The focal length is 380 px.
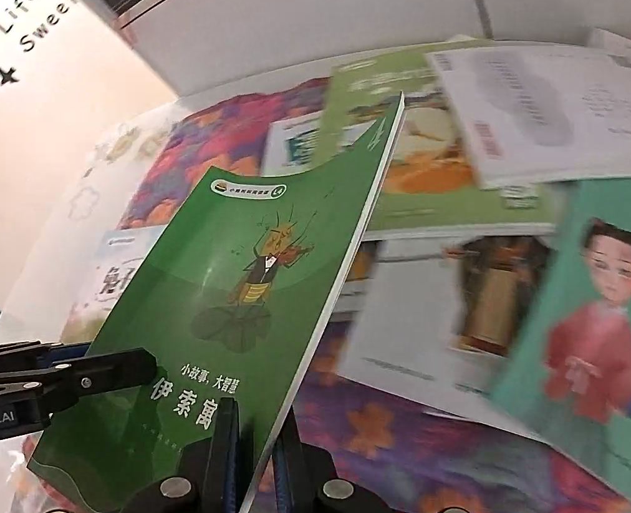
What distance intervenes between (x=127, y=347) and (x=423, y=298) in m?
0.17

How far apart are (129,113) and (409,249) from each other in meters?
1.83

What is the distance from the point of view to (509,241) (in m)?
0.20

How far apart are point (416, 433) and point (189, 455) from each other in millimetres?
136

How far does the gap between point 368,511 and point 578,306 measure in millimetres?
159

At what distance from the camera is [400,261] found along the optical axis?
0.728 feet

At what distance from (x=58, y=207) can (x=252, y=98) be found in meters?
0.48

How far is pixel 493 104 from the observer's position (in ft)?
0.77

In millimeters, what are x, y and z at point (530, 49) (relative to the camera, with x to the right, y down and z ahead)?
(192, -184, 261)

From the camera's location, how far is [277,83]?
474 mm

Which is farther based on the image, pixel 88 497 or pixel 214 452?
pixel 88 497

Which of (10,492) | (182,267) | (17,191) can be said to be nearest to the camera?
(182,267)

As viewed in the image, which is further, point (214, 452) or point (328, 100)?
point (328, 100)

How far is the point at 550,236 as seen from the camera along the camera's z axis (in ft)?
0.61

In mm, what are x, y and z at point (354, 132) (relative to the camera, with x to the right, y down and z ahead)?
(33, -99, 295)

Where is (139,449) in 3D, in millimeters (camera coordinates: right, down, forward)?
(-81, 89, 150)

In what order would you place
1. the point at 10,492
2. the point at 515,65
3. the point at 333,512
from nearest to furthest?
the point at 333,512 → the point at 515,65 → the point at 10,492

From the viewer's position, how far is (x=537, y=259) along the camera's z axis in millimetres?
186

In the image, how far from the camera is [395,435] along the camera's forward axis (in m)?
0.19

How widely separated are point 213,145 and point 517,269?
347mm

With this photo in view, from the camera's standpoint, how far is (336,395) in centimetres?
21.4

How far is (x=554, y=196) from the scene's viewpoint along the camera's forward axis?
0.626 ft

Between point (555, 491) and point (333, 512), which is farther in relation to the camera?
point (555, 491)
